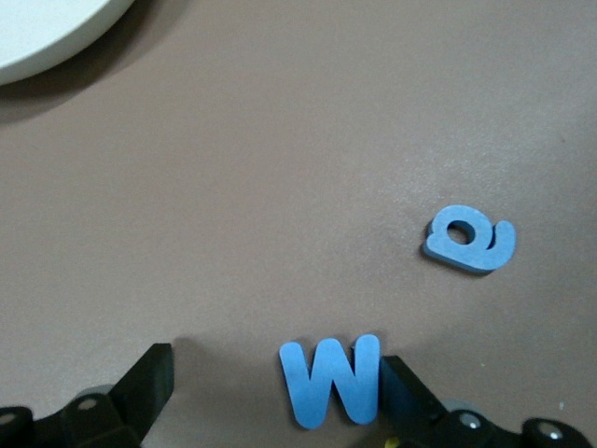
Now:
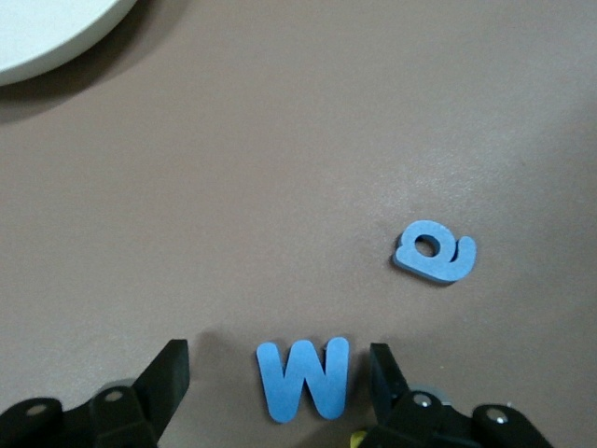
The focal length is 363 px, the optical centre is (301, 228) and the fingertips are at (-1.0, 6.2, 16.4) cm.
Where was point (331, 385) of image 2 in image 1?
[362, 388]
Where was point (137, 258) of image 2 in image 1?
[150, 256]
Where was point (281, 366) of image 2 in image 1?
[306, 367]
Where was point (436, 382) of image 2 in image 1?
[476, 381]
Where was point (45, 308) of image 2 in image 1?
[56, 311]
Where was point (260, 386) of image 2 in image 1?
[285, 390]
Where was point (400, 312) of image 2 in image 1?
[434, 305]
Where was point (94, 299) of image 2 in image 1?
[106, 300]
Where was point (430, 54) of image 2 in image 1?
[453, 28]
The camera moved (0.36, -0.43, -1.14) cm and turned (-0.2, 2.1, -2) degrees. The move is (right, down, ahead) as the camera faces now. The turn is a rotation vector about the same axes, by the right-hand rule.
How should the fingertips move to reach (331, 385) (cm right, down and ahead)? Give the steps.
Match in image 1: (362, 388)
Lens distortion: small
With the camera's turn undone = (362, 388) rotated by (0.2, -2.1, 2) degrees = (343, 387)
Shift in x = 343 − 331 = 12 px
Pixels from centre = 343 − 301 = 42 px
Depth = (focal length × move right − pixels from centre × move ahead) / shift = (363 × 0.36 − 42 × (-1.14)) / 12 = (130.68 − (-47.88)) / 12 = 178.56 / 12 = 14.9 cm
Right of the camera = (x − centre x) × depth / focal length = (331 − 301) × 14.9 / 363 = 1.2 cm
Down from the camera = (y − centre y) × depth / focal length = (385 − 228) × 14.9 / 363 = 6.4 cm
From the fingertips = (right, down, depth) − fingertips = (1.2, 6.4, 14.9) − (-1.0, 6.2, 16.4) = (2.2, 0.2, -1.5) cm
Would closing now pinch that exact spot? maybe
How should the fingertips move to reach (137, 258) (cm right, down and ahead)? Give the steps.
Match in image 1: (150, 256)
Lens distortion: small
With the camera's turn undone = (150, 256) rotated by (0.2, -2.1, 2) degrees = (133, 250)
Shift in y = 250 − 258 = -8 px, too small to triangulate
Depth by eye ≈ 17.0 cm
Right of the camera = (x − centre x) × depth / focal length = (137 − 301) × 17.0 / 363 = -7.7 cm
Down from the camera = (y − centre y) × depth / focal length = (258 − 228) × 17.0 / 363 = 1.4 cm
From the fingertips = (right, down, depth) − fingertips = (-7.7, 1.4, 17.0) − (-1.0, 6.2, 16.4) = (-6.7, -4.8, 0.6) cm
Would closing now pinch that exact spot? no
